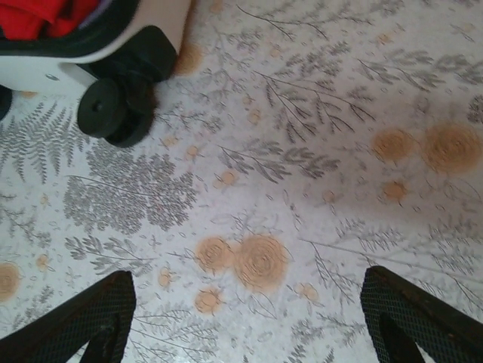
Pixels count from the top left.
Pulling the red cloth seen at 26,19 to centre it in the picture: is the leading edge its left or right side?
Right.
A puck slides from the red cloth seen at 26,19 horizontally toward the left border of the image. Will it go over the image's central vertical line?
No.
